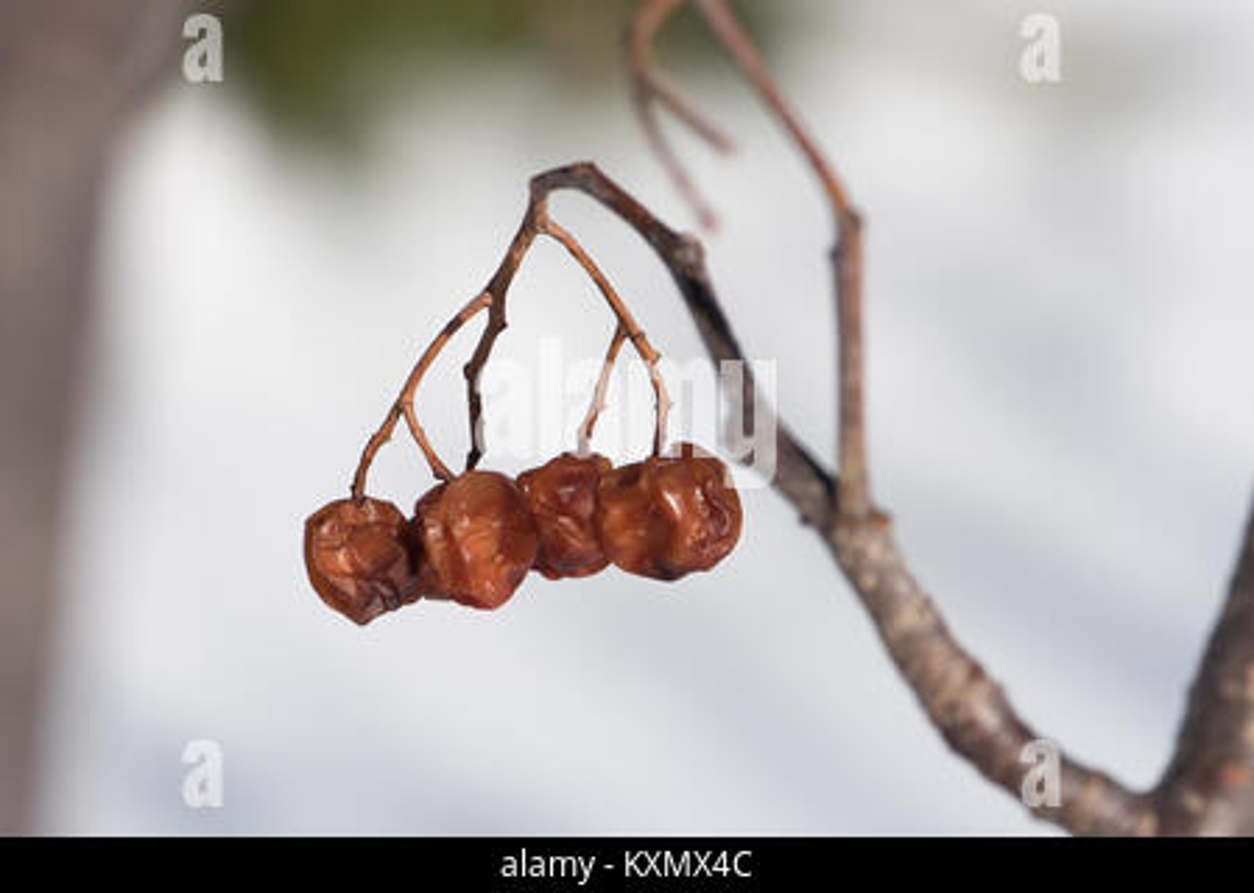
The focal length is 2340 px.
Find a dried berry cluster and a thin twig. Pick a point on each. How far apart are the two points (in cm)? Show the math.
Dried berry cluster: pixel (534, 503), depth ~ 14.1 cm
Thin twig: pixel (627, 327), depth ~ 13.2 cm
Difference in the image plane ~ 1.2 cm
Depth difference = 14.1 - 13.2 = 0.9 cm
Distance = sqrt(difference in the image plane**2 + depth difference**2) = sqrt(1.2**2 + 0.9**2) = 1.5 cm
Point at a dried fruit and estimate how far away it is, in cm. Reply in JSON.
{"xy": [668, 514], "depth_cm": 13.6}
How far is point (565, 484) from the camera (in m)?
0.141
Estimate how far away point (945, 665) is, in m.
0.155
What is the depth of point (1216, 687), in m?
0.153
